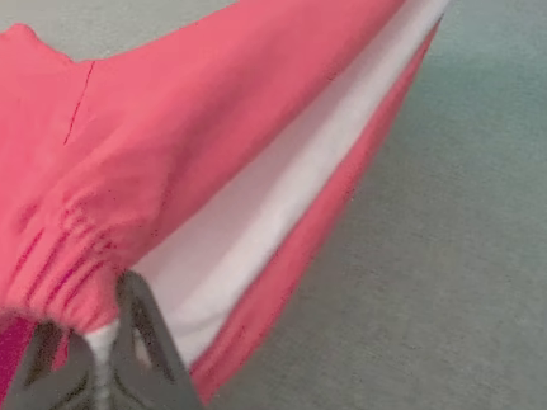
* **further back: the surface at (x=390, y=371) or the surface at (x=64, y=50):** The surface at (x=64, y=50)
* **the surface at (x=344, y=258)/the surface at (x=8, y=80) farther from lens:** The surface at (x=8, y=80)
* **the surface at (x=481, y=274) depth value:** 26 cm
